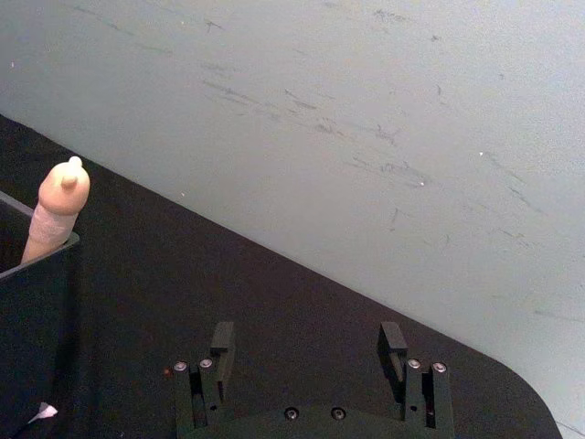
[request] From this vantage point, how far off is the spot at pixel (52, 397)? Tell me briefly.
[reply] Close to 24.8 centimeters.
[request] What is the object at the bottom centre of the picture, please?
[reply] A black two-jawed gripper
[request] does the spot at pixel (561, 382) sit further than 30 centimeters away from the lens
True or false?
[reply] True
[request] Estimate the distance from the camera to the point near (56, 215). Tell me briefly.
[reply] Somewhere near 14.5 centimeters.
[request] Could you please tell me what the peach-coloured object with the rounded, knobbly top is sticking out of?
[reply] A dark open container
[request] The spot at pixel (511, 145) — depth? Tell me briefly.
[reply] That's 35.0 centimeters.
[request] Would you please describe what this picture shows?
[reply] A black two-jawed gripper is seen over a black surface beside a scuffed grey area, with a dark open container on the left holding a peach-coloured object with a rounded, knobbly top.
